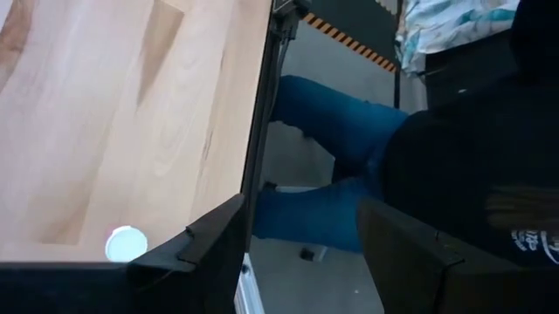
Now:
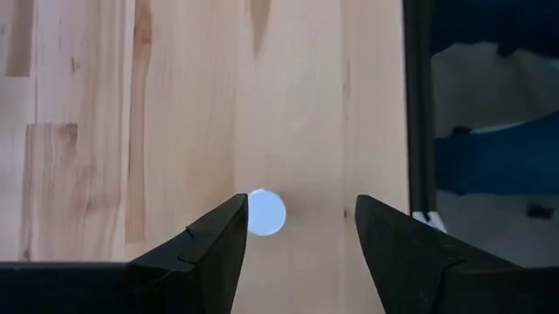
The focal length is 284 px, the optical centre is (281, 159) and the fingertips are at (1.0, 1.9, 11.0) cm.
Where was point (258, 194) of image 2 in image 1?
[124, 231]
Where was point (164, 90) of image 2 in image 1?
[25, 106]
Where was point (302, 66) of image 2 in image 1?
[176, 125]
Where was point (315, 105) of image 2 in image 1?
[179, 159]
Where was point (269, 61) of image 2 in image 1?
[149, 112]
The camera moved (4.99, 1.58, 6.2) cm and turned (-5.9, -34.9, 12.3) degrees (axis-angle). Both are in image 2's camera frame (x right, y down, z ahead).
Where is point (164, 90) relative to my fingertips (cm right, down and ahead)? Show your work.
Same point in image 1: (25, 106)
Lens distortion: small
Without the rotation = (25, 106) rotated by (5.9, 34.9, -12.3) degrees = (237, 119)
Disparity in x = 237 - 164 = 73 px
Pixels from centre = 237 - 281 = -44 px
Depth = (focal length · move right - pixels from centre · move ahead) / disparity = (284 · 4.99 - (-44) · 6.2) / 73 = (1417.16 - (-272.8)) / 73 = 1689.96 / 73 = 23.2 cm
Right of the camera = (x - centre x) · depth / focal length = (164 - 281) · 23.2 / 284 = -9.6 cm
Down from the camera = (y - centre y) · depth / focal length = (90 - 159) · 23.2 / 284 = -5.6 cm
From the fingertips = (right, down, depth) - fingertips = (-9.6, -5.6, 23.2) - (1.0, 1.9, 11.0) = (-10.6, -7.5, 12.2) cm
Is that point where the fingertips would close? no
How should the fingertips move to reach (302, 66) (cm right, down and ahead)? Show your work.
Same point in image 1: (176, 125)
Lens distortion: small
Without the rotation = (176, 125) rotated by (5.9, 34.9, -12.3) degrees = (346, 100)
Disparity in x = 346 - 302 = 44 px
Pixels from centre = 346 - 281 = 65 px
Depth = (focal length · move right - pixels from centre · move ahead) / disparity = (284 · 4.99 - 65 · 6.2) / 44 = (1417.16 - 403) / 44 = 1014.16 / 44 = 23.0 cm
Right of the camera = (x - centre x) · depth / focal length = (302 - 281) · 23.0 / 284 = 1.7 cm
Down from the camera = (y - centre y) · depth / focal length = (66 - 159) · 23.0 / 284 = -7.5 cm
From the fingertips = (right, down, depth) - fingertips = (1.7, -7.5, 23.0) - (1.0, 1.9, 11.0) = (0.7, -9.4, 12.0) cm
Is that point where the fingertips would close? no
